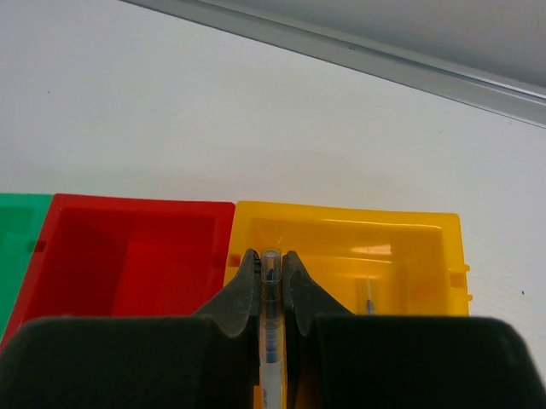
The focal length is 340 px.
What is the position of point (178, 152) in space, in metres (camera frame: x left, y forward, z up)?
(0.090, 0.307, 0.050)

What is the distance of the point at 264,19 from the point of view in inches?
15.00

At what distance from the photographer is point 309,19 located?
0.374 metres

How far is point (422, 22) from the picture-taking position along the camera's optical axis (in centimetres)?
31.7

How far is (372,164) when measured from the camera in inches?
10.82

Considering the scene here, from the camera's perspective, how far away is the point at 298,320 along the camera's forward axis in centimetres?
7.4

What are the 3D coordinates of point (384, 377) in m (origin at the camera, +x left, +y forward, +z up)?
(-0.010, 0.031, -0.016)

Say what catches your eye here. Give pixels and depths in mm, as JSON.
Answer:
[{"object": "yellow-orange bin", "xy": [426, 247], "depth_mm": 188}]

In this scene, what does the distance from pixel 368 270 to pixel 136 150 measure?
0.233 metres

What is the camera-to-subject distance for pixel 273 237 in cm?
19.9

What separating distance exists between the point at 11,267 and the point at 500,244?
39.0cm

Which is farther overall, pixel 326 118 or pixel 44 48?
pixel 44 48

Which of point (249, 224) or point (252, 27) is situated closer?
point (249, 224)

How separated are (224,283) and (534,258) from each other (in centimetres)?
21.3

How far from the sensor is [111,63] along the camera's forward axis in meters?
0.364

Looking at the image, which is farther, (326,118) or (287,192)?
(326,118)

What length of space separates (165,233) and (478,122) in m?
0.263

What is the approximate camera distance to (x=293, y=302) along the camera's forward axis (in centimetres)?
8.8
